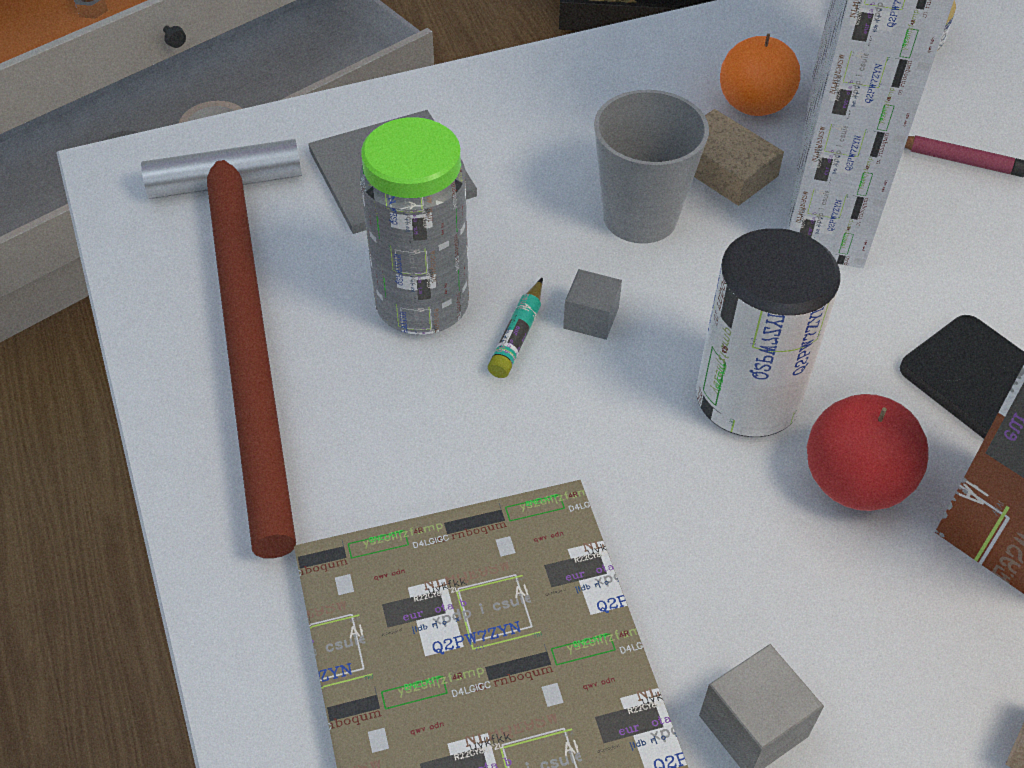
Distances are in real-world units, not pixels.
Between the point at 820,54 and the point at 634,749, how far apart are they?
548 millimetres

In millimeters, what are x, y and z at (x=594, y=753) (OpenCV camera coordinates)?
(42, 187, 619)

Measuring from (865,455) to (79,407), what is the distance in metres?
1.363

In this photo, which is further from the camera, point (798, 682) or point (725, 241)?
point (725, 241)

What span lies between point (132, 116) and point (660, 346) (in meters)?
1.281

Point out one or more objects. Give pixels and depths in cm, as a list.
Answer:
- marker [965, 155]: 90.6 cm
- hammer [242, 319]: 78.1 cm

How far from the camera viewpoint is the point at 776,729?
0.599 m

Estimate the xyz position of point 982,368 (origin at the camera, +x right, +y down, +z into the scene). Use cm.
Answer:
(30.1, -1.0, 78.3)

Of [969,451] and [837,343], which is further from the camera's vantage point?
[837,343]

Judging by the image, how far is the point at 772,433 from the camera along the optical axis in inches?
29.64

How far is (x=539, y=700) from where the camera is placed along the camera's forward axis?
63.6 cm

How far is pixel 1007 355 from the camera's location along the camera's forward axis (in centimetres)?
78.9

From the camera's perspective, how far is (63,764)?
1.444 m

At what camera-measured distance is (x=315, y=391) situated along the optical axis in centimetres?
77.8

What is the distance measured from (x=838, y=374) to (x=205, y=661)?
0.427m

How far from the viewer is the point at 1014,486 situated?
2.120 ft

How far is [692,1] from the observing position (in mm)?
2359

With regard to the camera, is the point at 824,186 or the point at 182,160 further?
the point at 182,160
